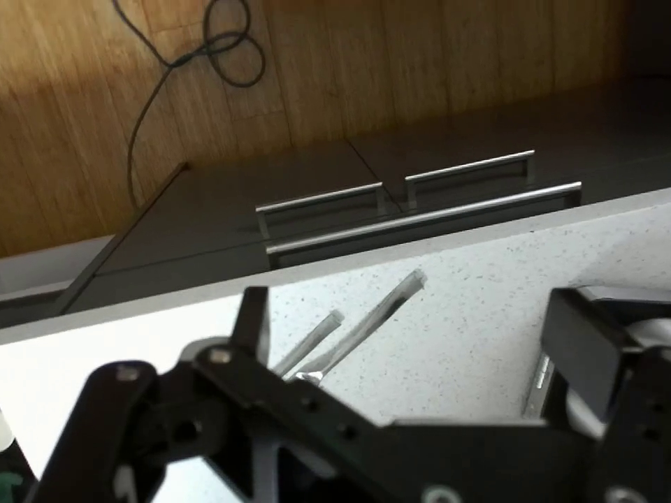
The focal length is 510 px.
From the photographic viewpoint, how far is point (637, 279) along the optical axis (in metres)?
0.497

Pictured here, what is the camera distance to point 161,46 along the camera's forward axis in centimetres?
121.7

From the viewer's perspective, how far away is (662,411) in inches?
3.68

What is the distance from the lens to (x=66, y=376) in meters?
0.472

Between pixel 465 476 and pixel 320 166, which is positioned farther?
pixel 320 166

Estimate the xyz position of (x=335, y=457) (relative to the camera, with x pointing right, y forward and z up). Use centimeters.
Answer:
(0.0, 7.9, -3.2)

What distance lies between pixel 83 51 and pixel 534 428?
1.375 m

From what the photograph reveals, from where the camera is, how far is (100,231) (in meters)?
1.348

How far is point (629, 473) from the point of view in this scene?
0.076m

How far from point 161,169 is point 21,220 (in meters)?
0.400

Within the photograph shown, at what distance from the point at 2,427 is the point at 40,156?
2.438ft

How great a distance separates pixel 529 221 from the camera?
492 millimetres

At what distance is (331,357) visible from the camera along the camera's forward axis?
1.627 ft

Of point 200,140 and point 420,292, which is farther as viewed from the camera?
point 200,140

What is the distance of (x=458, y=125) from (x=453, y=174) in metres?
0.471

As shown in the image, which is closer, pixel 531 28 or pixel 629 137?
pixel 629 137

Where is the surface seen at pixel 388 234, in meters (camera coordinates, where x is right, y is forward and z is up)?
(0.054, 0.532, 0.018)
